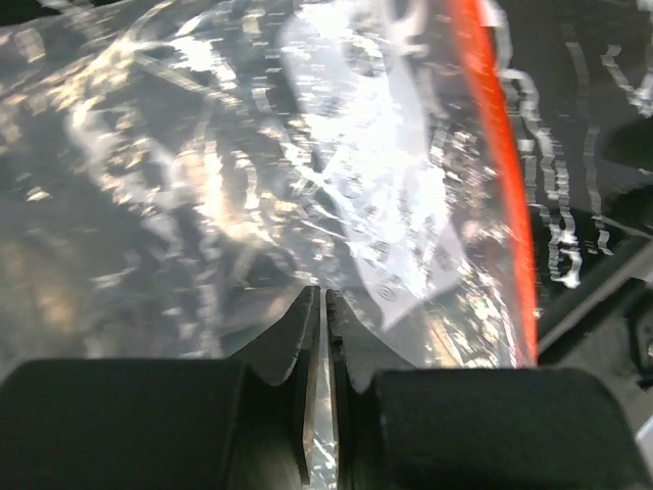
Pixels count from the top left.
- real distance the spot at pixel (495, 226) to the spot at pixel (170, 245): 16.4 centimeters
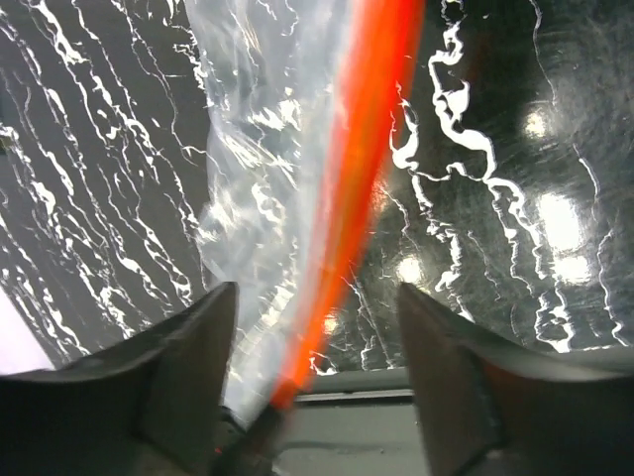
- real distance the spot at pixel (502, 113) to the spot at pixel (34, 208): 54.1 centimeters
